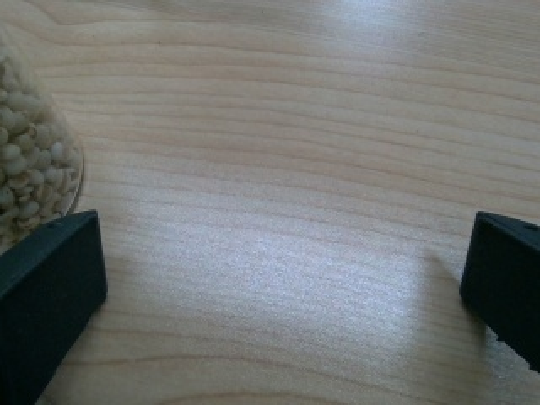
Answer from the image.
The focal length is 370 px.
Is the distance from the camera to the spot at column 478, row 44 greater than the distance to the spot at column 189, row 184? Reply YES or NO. YES
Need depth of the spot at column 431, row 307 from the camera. 98 millimetres
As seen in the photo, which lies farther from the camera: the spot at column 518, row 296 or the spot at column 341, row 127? the spot at column 341, row 127
